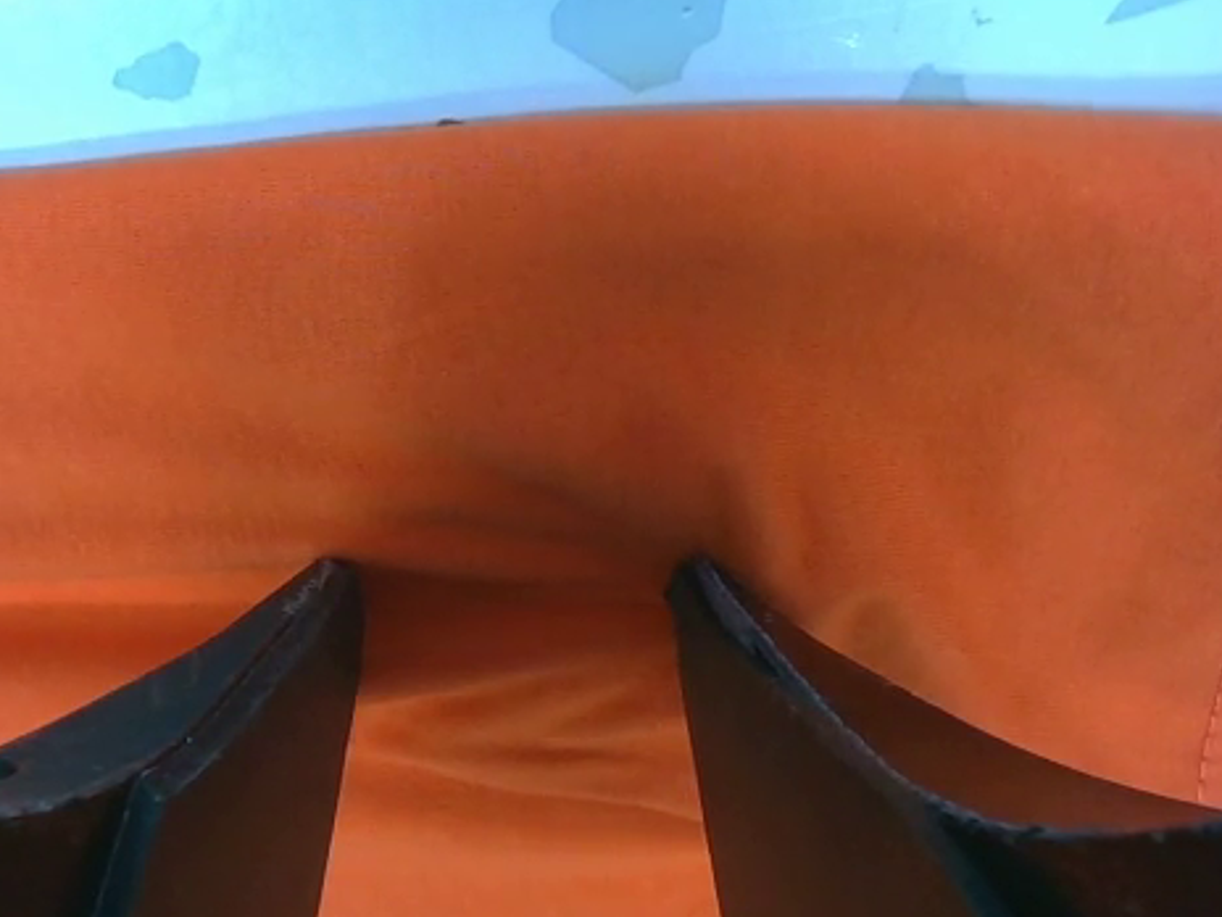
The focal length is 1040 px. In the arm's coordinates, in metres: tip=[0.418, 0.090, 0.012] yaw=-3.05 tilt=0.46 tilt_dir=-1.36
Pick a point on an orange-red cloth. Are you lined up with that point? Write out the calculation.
Orange-red cloth: pixel (986, 378)
Going straight down, the gripper lands at: (514, 583)
Offset right in the picture ≈ 0.059 m
Offset up in the picture ≈ 0.034 m
Picture right, in the arm's axes = (cos(yaw), sin(yaw)) = (cos(-3.05), sin(-3.05)) = (-0.996, -0.091)
Picture up, in the arm's axes = (-sin(yaw), cos(yaw)) = (0.091, -0.996)
Move = offset right · picture right + offset up · picture up = 0.059 · (-0.996, -0.091) + 0.034 · (0.091, -0.996) = (-0.056, -0.039) m
New position = tip + move = (0.418, 0.090) + (-0.056, -0.039) = (0.362, 0.051) m
Length of the move = √((-0.056)² + (-0.039)²) = 0.068 m
Lined up (within 0.02 m)? 0.068 ≥ 0.02, so no
